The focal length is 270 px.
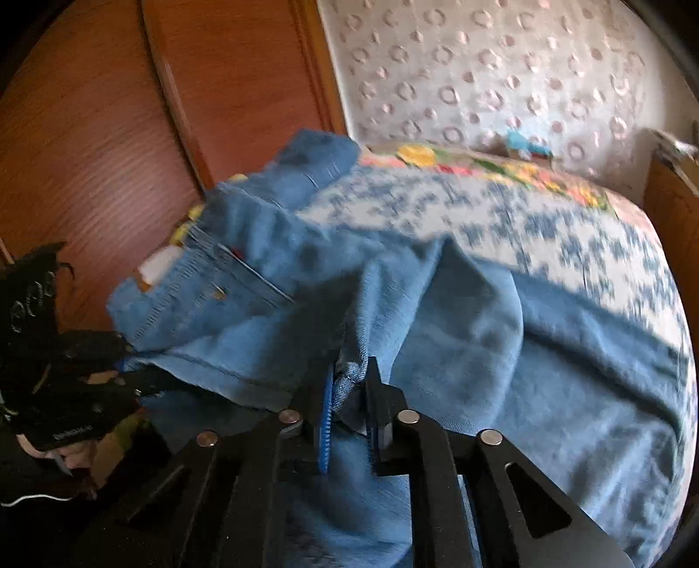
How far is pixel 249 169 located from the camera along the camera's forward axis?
892 mm

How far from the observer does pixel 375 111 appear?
5.896ft

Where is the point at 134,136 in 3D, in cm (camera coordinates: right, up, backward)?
(-56.1, 46.5, -49.1)

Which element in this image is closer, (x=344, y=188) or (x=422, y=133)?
(x=344, y=188)

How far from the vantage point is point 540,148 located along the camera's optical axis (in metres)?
1.253

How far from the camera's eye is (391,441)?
0.075m

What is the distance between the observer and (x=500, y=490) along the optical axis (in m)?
0.048

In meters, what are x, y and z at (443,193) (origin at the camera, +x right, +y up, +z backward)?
(0.170, 0.189, -0.414)

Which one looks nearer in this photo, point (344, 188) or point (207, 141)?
point (344, 188)

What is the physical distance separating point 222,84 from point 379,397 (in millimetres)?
1043

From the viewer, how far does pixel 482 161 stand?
1.071 m

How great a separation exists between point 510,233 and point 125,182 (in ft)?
2.846

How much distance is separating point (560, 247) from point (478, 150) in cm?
183.6

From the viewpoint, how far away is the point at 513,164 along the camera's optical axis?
1038mm

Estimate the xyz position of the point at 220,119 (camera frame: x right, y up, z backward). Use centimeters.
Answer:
(-40.2, 62.6, -70.8)

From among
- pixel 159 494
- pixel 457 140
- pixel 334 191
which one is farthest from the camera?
pixel 457 140

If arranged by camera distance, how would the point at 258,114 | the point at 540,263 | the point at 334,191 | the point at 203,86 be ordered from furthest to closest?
the point at 258,114
the point at 203,86
the point at 334,191
the point at 540,263

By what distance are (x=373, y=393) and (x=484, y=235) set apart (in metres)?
0.319

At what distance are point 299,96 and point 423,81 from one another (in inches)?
44.44

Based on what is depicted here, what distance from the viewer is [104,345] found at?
0.468 feet

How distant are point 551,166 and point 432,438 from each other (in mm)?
1960

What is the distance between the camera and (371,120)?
187.7 cm

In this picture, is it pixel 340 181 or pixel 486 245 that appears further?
pixel 340 181
